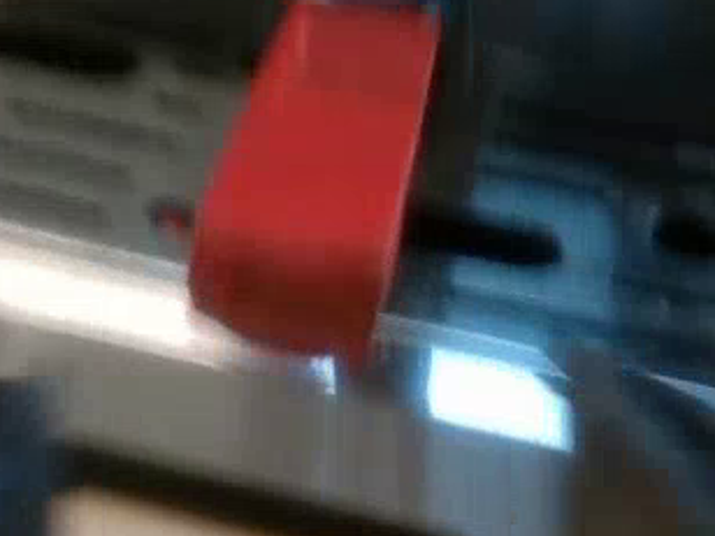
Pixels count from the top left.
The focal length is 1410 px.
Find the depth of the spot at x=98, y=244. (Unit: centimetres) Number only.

30.7

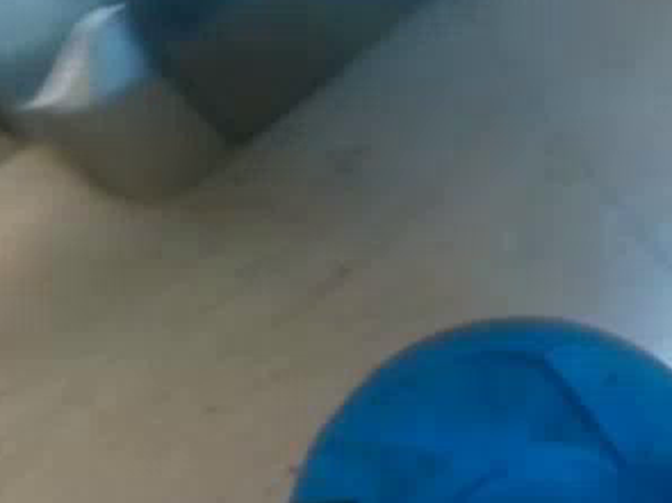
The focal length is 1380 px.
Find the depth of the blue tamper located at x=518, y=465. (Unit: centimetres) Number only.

11.9

